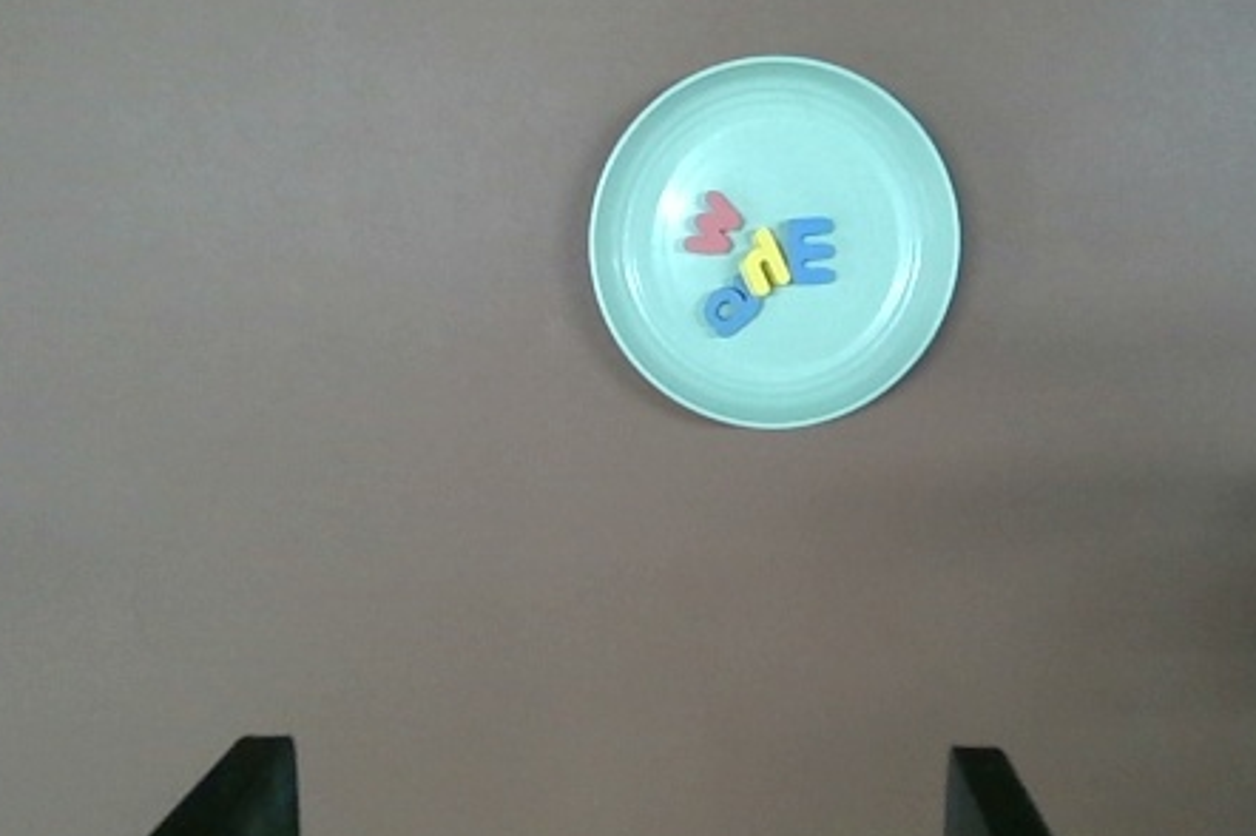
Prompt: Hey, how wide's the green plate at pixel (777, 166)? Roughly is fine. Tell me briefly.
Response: 8 in, roughly.

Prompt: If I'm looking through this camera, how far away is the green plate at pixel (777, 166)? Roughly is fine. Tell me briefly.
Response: Looks like 24 in.

